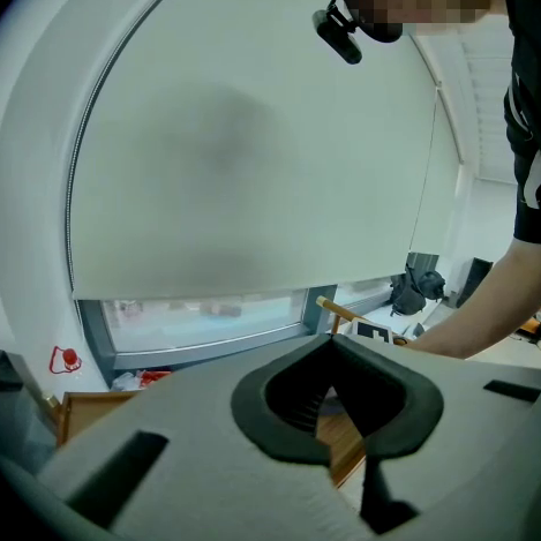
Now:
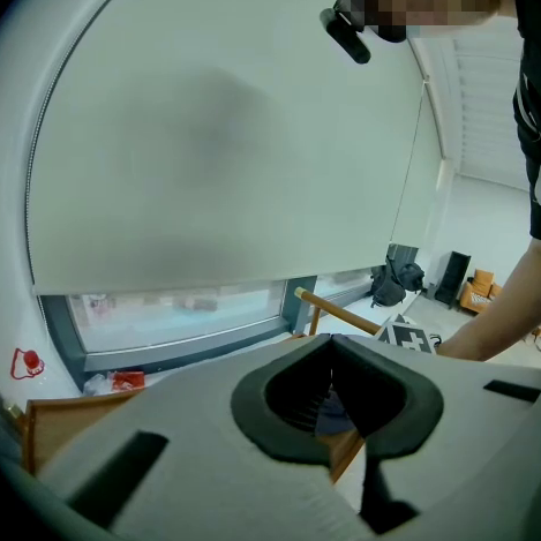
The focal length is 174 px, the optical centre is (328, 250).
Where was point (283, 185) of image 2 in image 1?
[304, 200]
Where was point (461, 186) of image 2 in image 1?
[481, 190]
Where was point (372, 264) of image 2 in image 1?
[391, 273]
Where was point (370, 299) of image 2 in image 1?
[390, 308]
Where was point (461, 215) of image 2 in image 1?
[482, 220]
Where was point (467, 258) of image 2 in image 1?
[489, 265]
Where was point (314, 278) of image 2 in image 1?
[334, 287]
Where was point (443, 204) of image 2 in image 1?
[463, 210]
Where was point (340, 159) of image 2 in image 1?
[358, 173]
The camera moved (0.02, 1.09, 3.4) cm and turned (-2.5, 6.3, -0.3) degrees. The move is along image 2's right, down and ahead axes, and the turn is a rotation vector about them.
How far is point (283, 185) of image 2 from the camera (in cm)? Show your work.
In image 1: (304, 200)
Lens distortion: small
Corrected for the turn = (304, 200) rotated by (2.5, -6.3, 0.3) degrees = (284, 190)
Shift in y = 190 - 185 = 5 px, too small to triangulate
Depth: about 51.1 cm
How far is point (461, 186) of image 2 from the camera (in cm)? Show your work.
In image 1: (481, 190)
Lens distortion: too large to triangulate
Depth: about 363.5 cm
